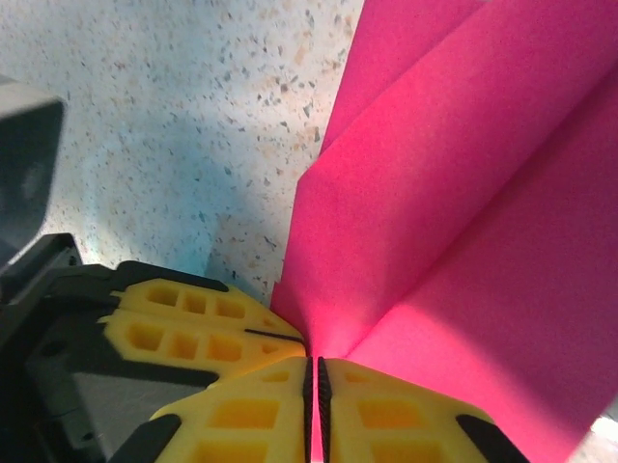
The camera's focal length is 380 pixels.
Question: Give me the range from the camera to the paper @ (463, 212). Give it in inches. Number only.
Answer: 3.8

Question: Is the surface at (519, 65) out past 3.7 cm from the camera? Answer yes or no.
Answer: Yes

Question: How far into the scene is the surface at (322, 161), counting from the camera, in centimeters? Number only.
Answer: 12.0

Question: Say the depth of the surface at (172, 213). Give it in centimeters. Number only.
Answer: 17.7

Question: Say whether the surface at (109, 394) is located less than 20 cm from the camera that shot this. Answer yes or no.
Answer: Yes

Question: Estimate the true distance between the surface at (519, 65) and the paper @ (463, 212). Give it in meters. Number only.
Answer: 0.036

